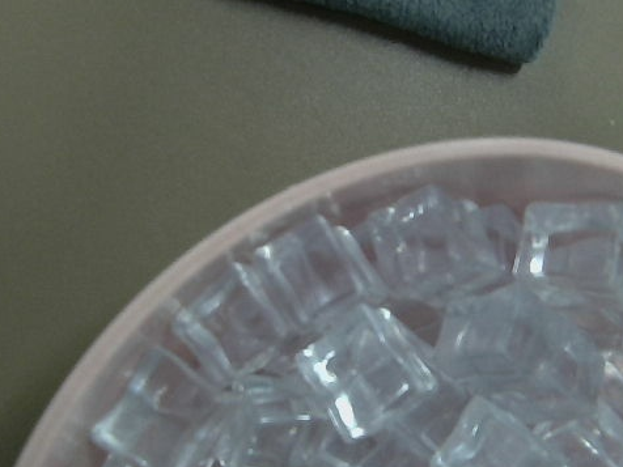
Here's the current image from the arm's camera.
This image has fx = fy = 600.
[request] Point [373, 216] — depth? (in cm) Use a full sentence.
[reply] Point [373, 216] is at a depth of 13.8 cm.
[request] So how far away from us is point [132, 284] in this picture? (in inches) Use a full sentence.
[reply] Point [132, 284] sits 7.8 in from the camera.
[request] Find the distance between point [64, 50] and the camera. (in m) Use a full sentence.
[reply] The z-distance from the camera to point [64, 50] is 0.197 m.
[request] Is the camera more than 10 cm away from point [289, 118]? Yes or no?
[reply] yes
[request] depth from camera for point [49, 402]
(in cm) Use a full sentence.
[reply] Point [49, 402] is at a depth of 19.4 cm.
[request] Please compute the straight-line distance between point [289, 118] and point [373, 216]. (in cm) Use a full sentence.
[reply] The segment joining point [289, 118] and point [373, 216] has a length of 8.2 cm.
